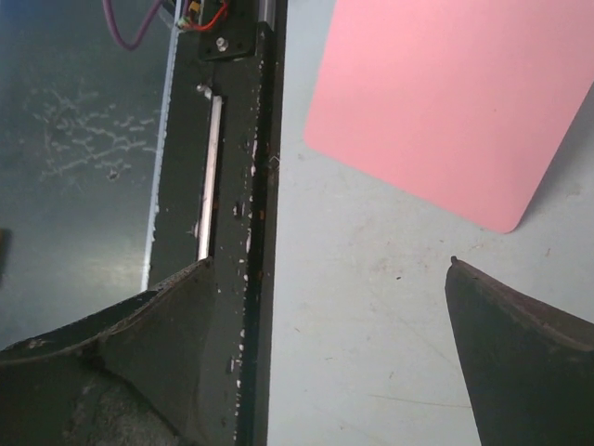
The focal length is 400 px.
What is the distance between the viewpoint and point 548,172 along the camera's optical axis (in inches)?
12.40

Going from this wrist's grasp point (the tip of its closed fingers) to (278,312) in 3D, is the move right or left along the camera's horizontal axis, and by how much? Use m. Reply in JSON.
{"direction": "left", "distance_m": 0.029}

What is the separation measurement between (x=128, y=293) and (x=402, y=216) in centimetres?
30.8

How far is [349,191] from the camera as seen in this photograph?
15.01 inches

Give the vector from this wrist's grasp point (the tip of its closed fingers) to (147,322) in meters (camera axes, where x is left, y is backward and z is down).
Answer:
(0.047, 0.052, 0.006)

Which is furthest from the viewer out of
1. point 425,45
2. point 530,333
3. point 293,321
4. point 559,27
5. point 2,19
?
point 2,19

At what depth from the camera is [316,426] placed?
0.352 metres

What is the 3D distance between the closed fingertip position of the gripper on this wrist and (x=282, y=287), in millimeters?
247

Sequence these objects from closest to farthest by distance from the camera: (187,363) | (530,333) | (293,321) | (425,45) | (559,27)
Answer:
1. (530,333)
2. (187,363)
3. (559,27)
4. (425,45)
5. (293,321)

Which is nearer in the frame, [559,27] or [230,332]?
[559,27]

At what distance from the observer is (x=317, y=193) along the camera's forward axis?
0.394 meters

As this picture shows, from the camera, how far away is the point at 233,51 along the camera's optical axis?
17.96 inches

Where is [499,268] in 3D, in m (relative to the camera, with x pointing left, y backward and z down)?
(-0.168, -0.317, 0.037)

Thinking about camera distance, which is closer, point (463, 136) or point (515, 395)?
point (515, 395)

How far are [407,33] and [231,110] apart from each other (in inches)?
8.45

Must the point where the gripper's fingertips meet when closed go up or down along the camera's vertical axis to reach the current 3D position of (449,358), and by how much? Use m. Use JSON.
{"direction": "down", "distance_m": 0.095}

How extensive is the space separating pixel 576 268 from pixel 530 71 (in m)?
0.157

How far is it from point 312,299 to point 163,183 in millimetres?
218

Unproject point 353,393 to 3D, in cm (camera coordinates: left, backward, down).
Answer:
(-4.9, -34.5, 14.9)

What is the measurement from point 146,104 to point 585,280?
492mm

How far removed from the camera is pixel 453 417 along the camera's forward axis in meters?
0.310

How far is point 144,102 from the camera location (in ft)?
1.640

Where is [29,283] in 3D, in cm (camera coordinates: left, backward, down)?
(32.6, -51.8, 7.4)

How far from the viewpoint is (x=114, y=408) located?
0.272ft

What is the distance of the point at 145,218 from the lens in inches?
18.35

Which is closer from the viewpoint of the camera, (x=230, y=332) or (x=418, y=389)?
(x=418, y=389)

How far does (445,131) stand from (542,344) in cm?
26.8
